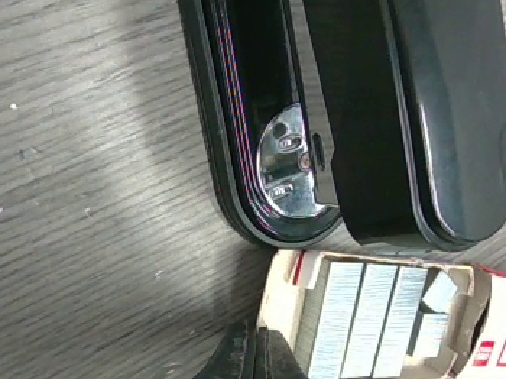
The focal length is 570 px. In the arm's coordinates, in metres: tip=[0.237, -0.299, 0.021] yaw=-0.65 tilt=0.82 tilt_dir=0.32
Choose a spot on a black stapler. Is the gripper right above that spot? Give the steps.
Black stapler: pixel (344, 41)
Going straight down, the gripper lands at: (238, 327)
Offset right in the image ≈ -0.008 m, after correcting for the viewing angle (in raw pixels, the point is right of the landing spot)
Offset up in the image ≈ 0.067 m
Image right, in the arm's axes = (cos(yaw), sin(yaw)) = (cos(-0.65), sin(-0.65)) = (0.796, -0.605)
Image up, in the arm's axes = (-sin(yaw), cos(yaw)) = (0.605, 0.796)
Move = offset right × image right + offset up × image up = -0.008 × (0.796, -0.605) + 0.067 × (0.605, 0.796) = (0.034, 0.058) m
Target = tip + move = (0.237, -0.299) + (0.034, 0.058) = (0.271, -0.241) m
Distance to move = √(0.034² + 0.058²) = 0.067 m
Lined up (within 0.02 m)? 0.067 ≥ 0.02, so no
